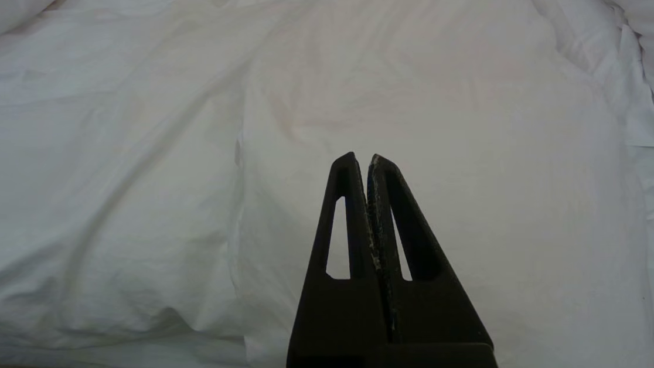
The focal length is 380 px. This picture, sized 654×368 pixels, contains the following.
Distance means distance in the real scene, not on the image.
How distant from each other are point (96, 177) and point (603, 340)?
1.464 feet

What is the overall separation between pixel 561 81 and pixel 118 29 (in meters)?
0.589

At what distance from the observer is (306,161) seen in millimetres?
287

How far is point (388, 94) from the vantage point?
1.104 feet

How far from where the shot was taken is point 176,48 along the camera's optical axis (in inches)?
18.01

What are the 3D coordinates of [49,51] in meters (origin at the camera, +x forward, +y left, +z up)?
(0.519, 0.376, 0.180)

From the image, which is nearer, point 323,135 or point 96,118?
point 323,135

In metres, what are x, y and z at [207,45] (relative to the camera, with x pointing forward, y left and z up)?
(0.461, 0.145, 0.168)

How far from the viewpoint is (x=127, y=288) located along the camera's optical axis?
13.63 inches

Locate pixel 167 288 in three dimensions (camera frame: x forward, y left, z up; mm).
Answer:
(347, 144, -95)

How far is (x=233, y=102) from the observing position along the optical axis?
0.406 metres

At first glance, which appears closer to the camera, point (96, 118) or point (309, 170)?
point (309, 170)

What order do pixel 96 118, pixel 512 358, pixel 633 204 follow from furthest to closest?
1. pixel 96 118
2. pixel 633 204
3. pixel 512 358

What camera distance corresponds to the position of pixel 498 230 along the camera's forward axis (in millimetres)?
275

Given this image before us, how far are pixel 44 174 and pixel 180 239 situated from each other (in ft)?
0.479

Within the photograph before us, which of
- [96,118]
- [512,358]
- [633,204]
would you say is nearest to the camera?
[512,358]

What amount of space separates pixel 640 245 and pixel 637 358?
3.56 inches

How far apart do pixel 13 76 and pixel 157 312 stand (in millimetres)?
375

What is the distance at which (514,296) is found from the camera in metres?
0.261

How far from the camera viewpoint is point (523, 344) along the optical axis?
0.257m

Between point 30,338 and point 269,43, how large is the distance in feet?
1.168

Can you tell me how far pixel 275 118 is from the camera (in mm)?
302
